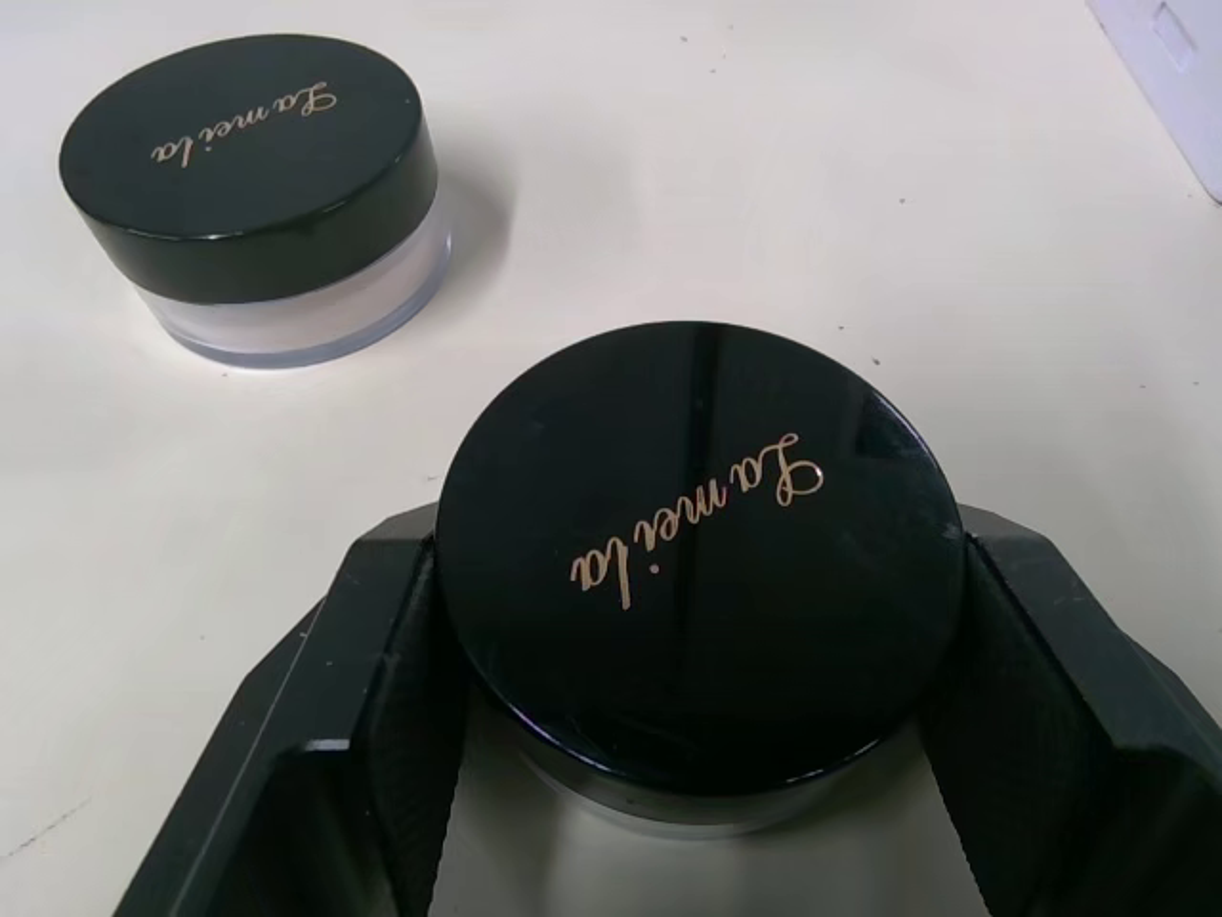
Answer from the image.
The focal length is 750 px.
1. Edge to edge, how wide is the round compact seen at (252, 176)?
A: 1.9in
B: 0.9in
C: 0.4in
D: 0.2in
A
